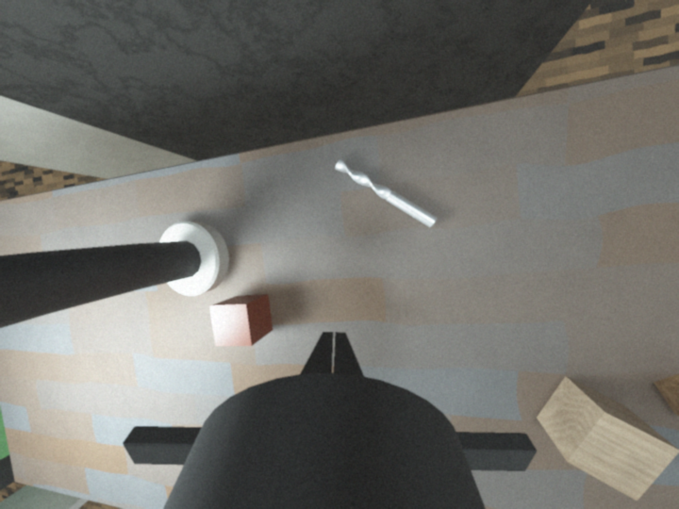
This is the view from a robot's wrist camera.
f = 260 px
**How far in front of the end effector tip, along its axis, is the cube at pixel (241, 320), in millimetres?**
109

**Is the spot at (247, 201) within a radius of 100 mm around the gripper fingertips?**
nope

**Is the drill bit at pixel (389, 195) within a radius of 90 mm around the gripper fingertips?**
nope

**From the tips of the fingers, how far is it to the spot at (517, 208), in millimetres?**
209

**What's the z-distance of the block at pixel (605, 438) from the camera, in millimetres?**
191

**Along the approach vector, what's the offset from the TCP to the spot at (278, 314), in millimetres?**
143

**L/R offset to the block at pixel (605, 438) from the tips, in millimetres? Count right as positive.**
199

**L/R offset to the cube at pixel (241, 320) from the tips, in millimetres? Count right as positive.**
-99

